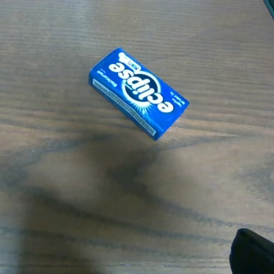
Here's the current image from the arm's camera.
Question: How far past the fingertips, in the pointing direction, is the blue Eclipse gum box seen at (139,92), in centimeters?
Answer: about 13.6 centimeters

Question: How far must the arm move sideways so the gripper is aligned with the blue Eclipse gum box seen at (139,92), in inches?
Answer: right: 1.0 inches

